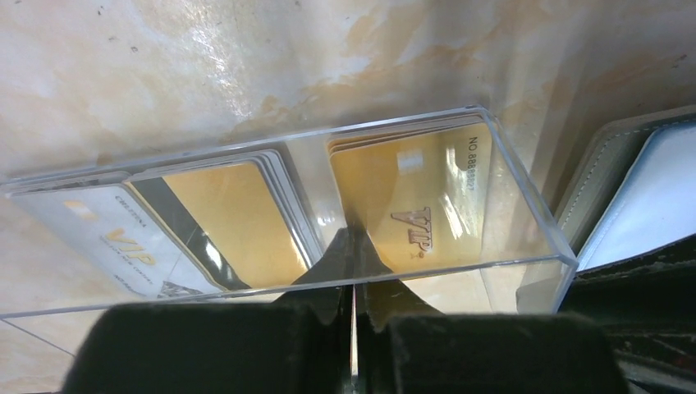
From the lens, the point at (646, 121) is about 10.6 centimetres away.
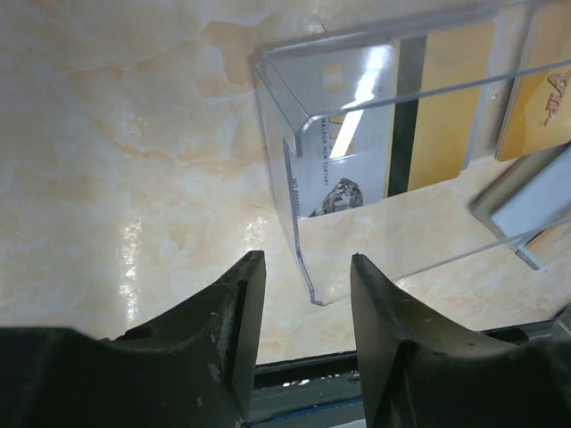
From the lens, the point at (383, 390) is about 7.9 centimetres away.
